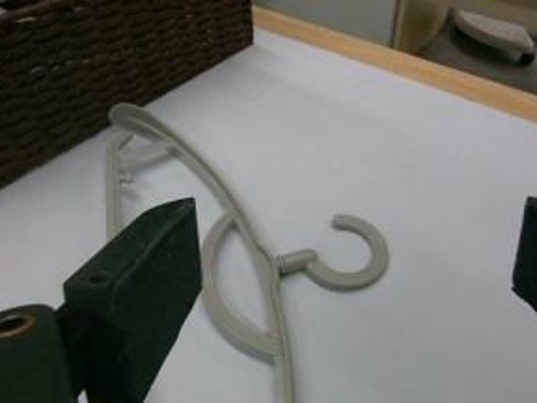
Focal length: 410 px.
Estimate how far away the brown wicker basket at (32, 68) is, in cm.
32.9
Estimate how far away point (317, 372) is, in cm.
23.4
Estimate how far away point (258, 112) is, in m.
0.412
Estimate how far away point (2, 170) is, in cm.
31.9
